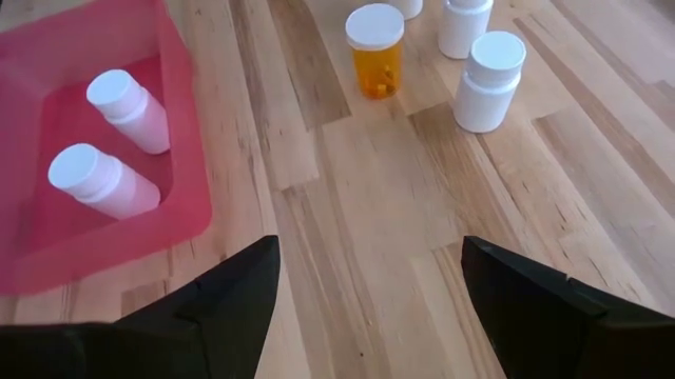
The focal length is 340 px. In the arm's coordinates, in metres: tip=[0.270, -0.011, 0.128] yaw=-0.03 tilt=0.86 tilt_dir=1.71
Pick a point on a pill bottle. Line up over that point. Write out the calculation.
Pill bottle: at (375, 22)
Spot straight below the gripper: (398, 311)
Error right in the picture ≈ 0.001 m
Error up in the picture ≈ 0.199 m
Picture right, in the arm's axes = (cos(yaw), sin(yaw)) = (cos(-0.03), sin(-0.03)) = (1.000, -0.030)
Picture up, in the arm's axes = (-sin(yaw), cos(yaw)) = (0.030, 1.000)
Move = error right × picture right + error up × picture up = 0.001 × (1.000, -0.030) + 0.199 × (0.030, 1.000) = (0.007, 0.199) m
New position = tip + move = (0.270, -0.011) + (0.007, 0.199) = (0.277, 0.188) m
Length of the move = √(0.007² + 0.199²) = 0.199 m
Lined up before moving (within 0.02 m)? 0.199 ≥ 0.02, so no
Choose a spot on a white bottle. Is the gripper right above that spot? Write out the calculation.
White bottle: at (128, 104)
Spot straight below the gripper: (398, 311)
Error right in the picture ≈ -0.198 m
Error up in the picture ≈ 0.150 m
Picture right, in the arm's axes = (cos(yaw), sin(yaw)) = (cos(-0.03), sin(-0.03)) = (1.000, -0.030)
Picture up, in the arm's axes = (-sin(yaw), cos(yaw)) = (0.030, 1.000)
Move = error right × picture right + error up × picture up = -0.198 × (1.000, -0.030) + 0.150 × (0.030, 1.000) = (-0.194, 0.156) m
New position = tip + move = (0.270, -0.011) + (-0.194, 0.156) = (0.076, 0.145) m
Length of the move = √((-0.194)² + 0.156²) = 0.249 m
Lined up (within 0.02 m)? 0.249 ≥ 0.02, so no
